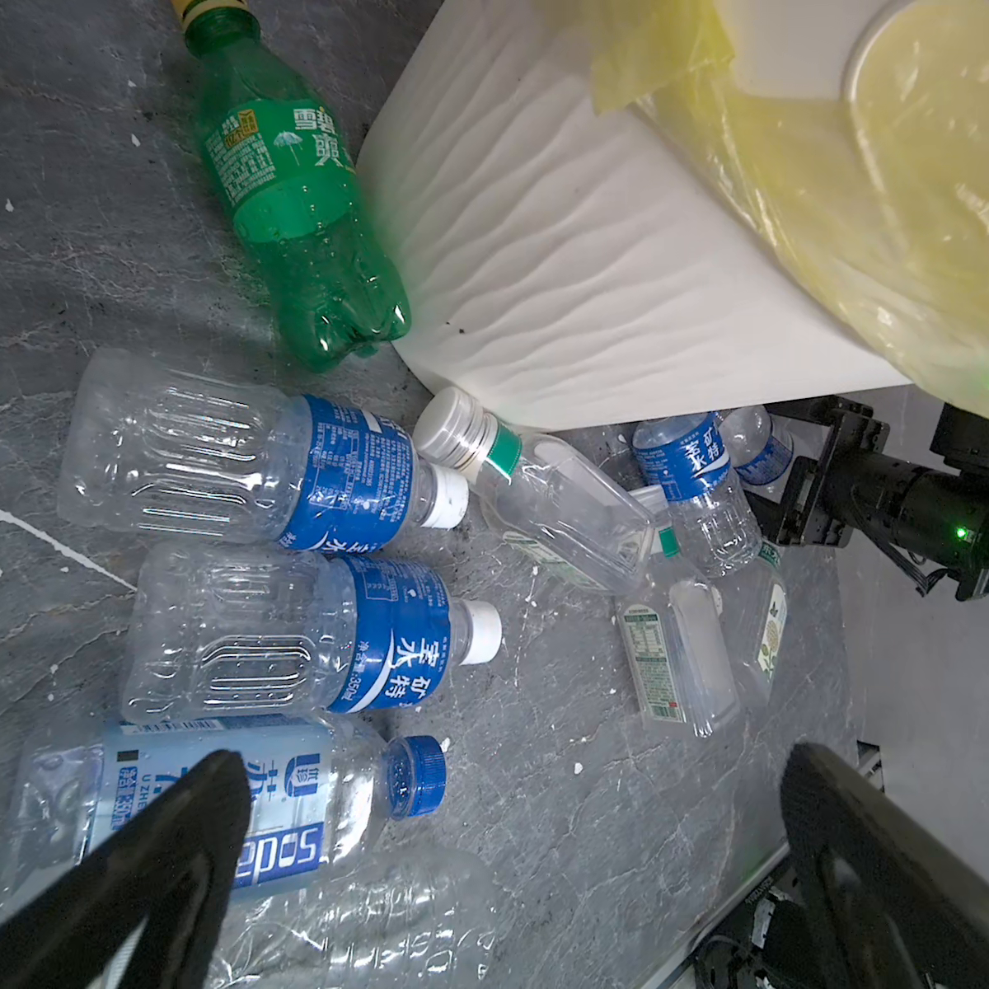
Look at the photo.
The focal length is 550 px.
Rotating the picture 90 degrees counterclockwise, which would sit farther right, the large green plastic Sprite bottle located at (269, 135) or the blue cap located at (412, 760)? -> the blue cap
To tow the translucent yellow bag located at (901, 200) further from the centre of the photo, which side of it should the rope be tied to, left or right? -> right
If the gripper is at the image centre, which way, left or right, must it move in the image to get away from the large green plastic Sprite bottle located at (269, 135)? -> right
Pushing it toward the image centre, which direction does the translucent yellow bag located at (901, 200) go: right or left? -> left
